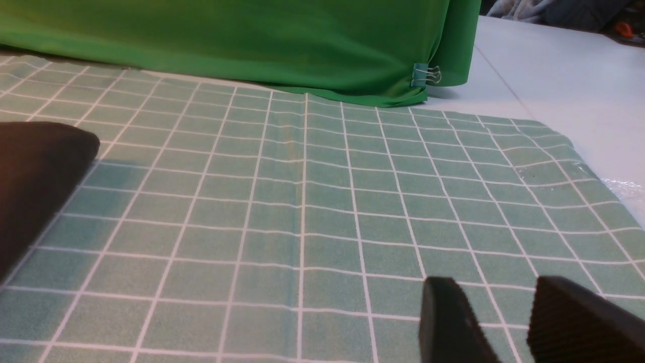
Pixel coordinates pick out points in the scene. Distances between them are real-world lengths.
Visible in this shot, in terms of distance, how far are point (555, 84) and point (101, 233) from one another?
78.4cm

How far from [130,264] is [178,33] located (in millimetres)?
423

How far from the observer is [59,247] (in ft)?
1.105

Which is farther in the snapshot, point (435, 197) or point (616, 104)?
point (616, 104)

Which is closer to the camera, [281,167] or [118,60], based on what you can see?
[281,167]

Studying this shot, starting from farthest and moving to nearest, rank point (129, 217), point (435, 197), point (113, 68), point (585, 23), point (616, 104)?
point (585, 23)
point (616, 104)
point (113, 68)
point (435, 197)
point (129, 217)

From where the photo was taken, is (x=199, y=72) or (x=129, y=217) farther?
(x=199, y=72)

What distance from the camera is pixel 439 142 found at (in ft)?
1.861

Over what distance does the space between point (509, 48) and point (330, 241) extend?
0.827 metres

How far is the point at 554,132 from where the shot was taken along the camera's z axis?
2.088 feet

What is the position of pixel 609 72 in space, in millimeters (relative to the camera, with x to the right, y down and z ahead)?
(569, -240, 940)

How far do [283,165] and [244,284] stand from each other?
0.562ft

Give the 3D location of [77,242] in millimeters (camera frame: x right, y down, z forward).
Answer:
(-190, 39, 343)

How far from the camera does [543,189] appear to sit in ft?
1.642

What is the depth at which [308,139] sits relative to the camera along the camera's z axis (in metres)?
0.527

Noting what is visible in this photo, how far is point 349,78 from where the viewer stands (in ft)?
2.186

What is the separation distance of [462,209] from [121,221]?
0.307 m

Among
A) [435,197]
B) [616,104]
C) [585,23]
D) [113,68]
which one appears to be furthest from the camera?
[585,23]

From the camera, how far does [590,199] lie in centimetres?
48.8

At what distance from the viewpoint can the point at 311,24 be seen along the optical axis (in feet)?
2.082

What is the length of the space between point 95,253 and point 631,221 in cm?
48.7

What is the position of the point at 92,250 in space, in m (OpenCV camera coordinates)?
(-0.176, 0.045, 0.338)

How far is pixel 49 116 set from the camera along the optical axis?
49.7cm
